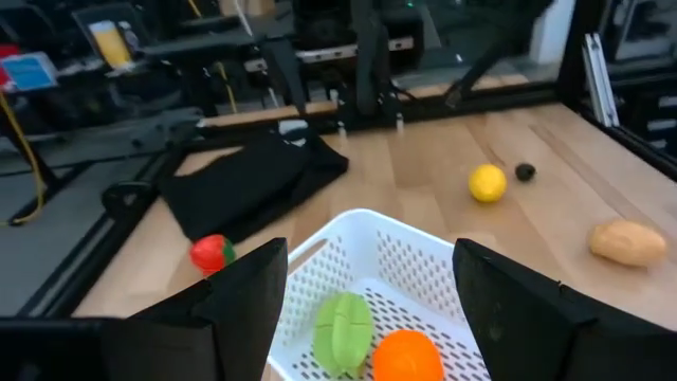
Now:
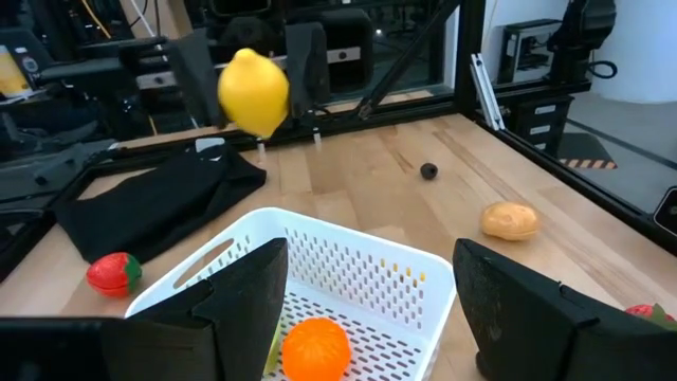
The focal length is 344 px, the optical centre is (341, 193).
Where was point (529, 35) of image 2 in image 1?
[647, 0]
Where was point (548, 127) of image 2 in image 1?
[673, 122]
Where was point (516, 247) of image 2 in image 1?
[634, 273]
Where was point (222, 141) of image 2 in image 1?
[304, 124]
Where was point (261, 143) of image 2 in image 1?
[342, 127]
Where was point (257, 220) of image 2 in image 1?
[350, 221]
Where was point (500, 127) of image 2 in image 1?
[614, 123]
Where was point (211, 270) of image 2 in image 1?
[304, 269]
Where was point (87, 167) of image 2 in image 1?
[182, 144]
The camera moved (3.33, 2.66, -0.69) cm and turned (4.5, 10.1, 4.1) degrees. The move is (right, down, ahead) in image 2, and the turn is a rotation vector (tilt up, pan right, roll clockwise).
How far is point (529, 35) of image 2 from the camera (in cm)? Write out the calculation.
In image 1: (647, 0)
Lens distortion: small
With the camera's turn undone = (647, 0) rotated by (-4.5, -10.1, -4.1) degrees = (533, 38)
Shift in x = 533 − 529 = 4 px, too small to triangulate
Depth by eye ≈ 319.7 cm
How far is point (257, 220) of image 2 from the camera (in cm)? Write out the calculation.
In image 1: (350, 221)
Lens distortion: small
With the camera's turn undone = (350, 221) rotated by (-4.5, -10.1, -4.1) degrees = (292, 250)
Shift in x = 292 − 257 = 35 px
Pixels from centre = 292 − 341 = -49 px
Depth = (focal length × move right − pixels from centre × move ahead) ÷ shift = (344 × 3.33 − (-49) × (-0.69)) ÷ 35 = (1145.52 − 33.81) ÷ 35 = 1111.71 ÷ 35 = 31.8 cm
